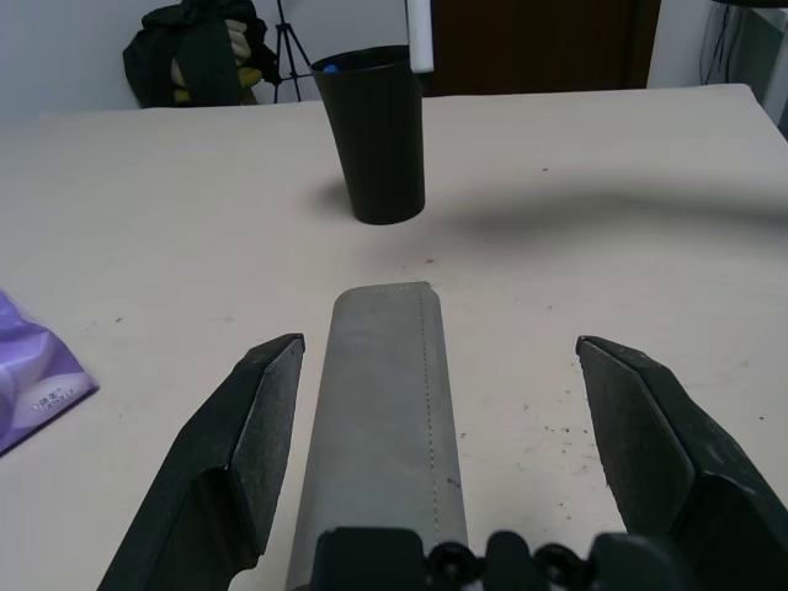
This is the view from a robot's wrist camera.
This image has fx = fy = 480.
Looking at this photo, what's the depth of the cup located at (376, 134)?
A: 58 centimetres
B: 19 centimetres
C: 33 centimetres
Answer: C
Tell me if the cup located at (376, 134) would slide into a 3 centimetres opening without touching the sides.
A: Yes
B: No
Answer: B
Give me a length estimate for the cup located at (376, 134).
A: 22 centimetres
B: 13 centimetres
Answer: B
